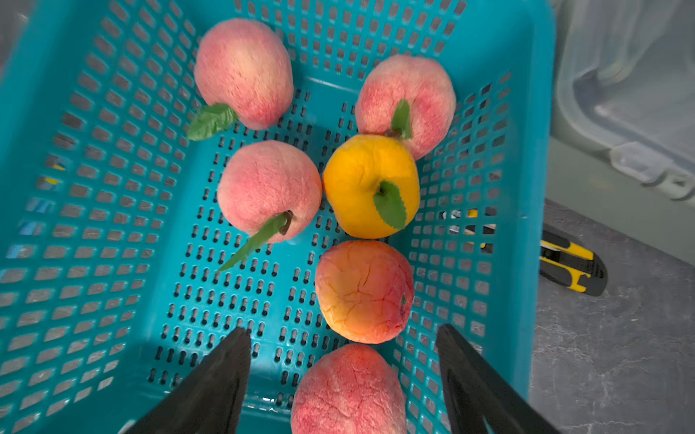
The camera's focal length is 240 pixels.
Sweeping upward from the bottom border of the picture, would the pink peach @ x=347, y=391 be reached after the orange-red peach @ x=363, y=291?
no
Is a rightward sweep from the image centre the one that risks meeting the teal basket @ x=93, y=187?
no
If the robot turned its wrist camera as little as possible so that the teal basket @ x=93, y=187 just slipped out of view, would it turn right or left?
right
Treating the image as a 2D array with row 0 at the bottom, is the orange-red peach @ x=363, y=291 in a higher-numbered row than the pink peach @ x=347, y=391?
yes
